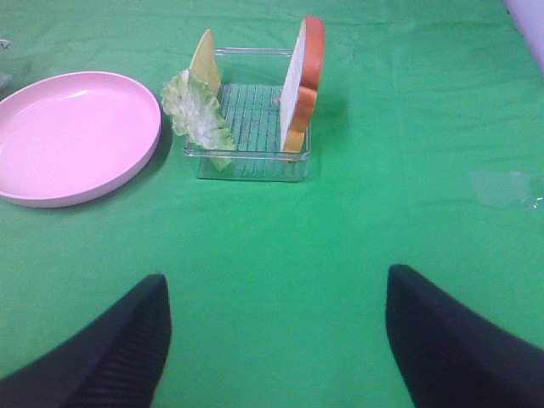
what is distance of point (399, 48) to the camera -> ~62.5 centimetres.
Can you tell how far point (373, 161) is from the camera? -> ~48.2 centimetres.
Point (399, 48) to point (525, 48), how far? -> ~18.0 centimetres.
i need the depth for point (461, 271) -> ~39.2 centimetres.
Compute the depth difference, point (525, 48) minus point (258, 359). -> ~27.8 centimetres.
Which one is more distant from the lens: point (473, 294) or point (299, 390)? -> Point (473, 294).
